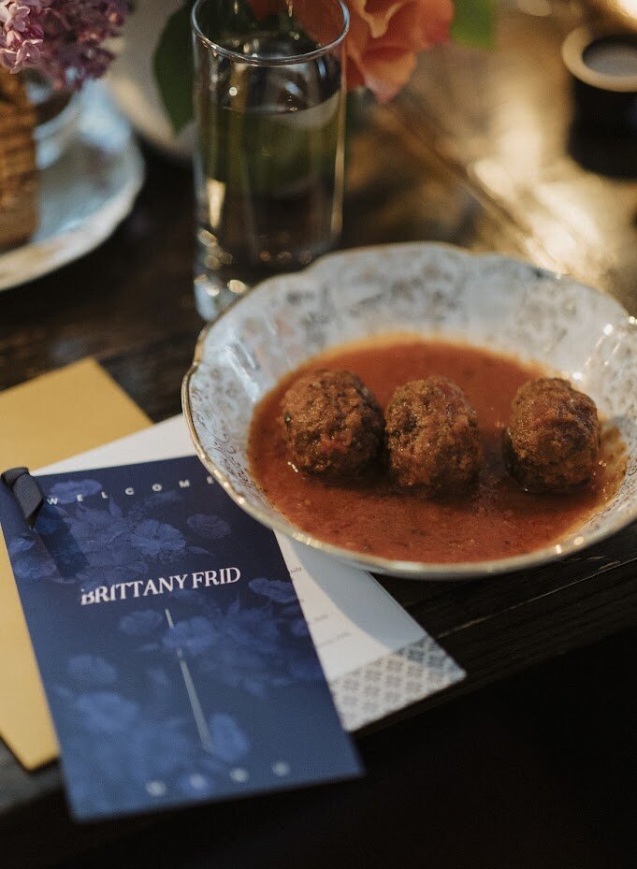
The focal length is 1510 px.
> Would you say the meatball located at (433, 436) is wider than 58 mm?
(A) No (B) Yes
(A) No
